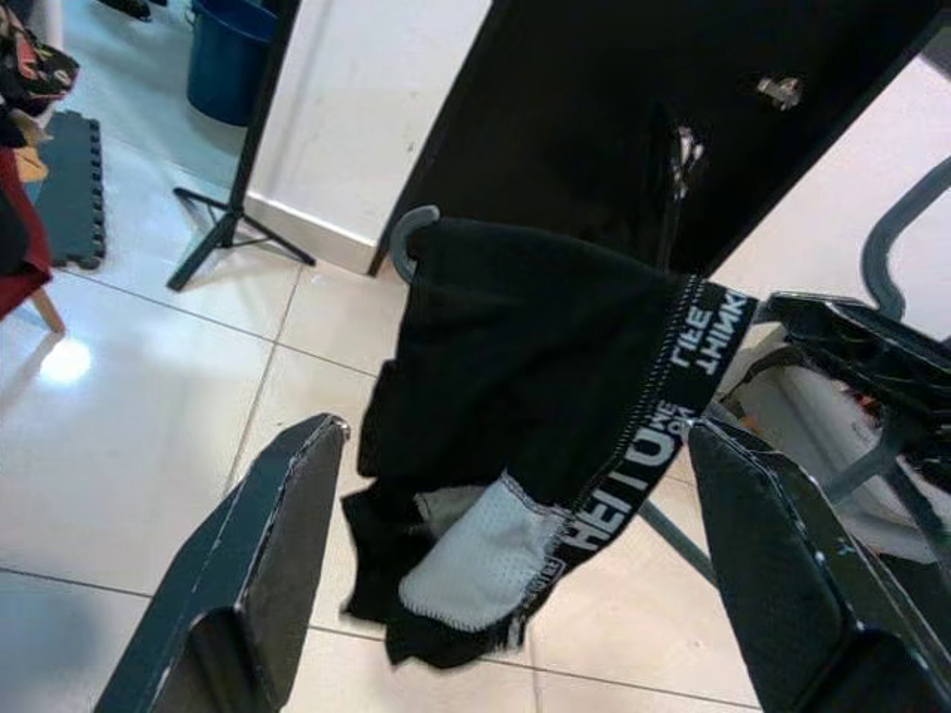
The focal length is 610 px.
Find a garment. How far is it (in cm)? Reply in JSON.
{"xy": [546, 378], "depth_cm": 27.2}
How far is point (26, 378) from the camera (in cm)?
88.6
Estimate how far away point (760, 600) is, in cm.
8.3
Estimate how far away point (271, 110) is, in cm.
118.2
